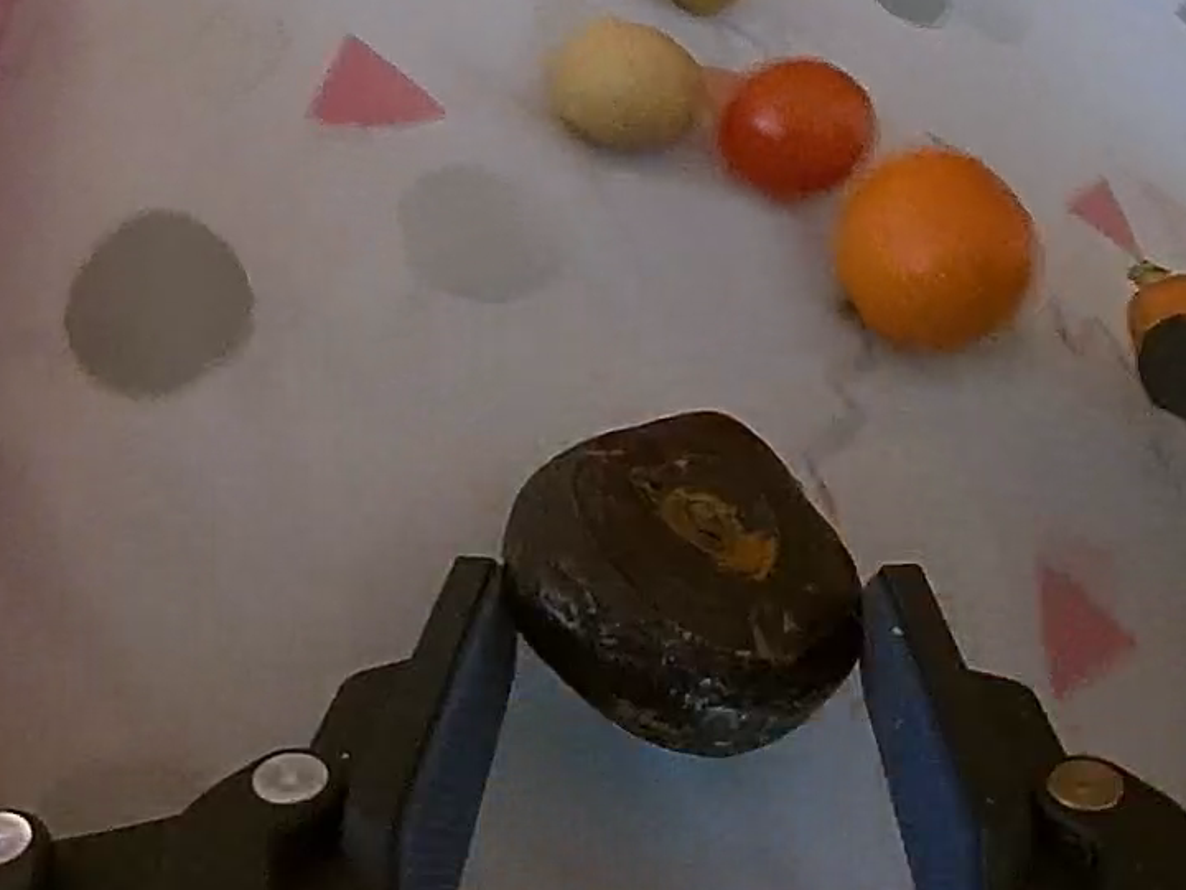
**Not the length, the width: how wide is the dark round fruit, in m? Roughly is fine.**
0.04m.

**What's the range from the camera to the dark round fruit, in m? Roughly is fine.**
0.11m.

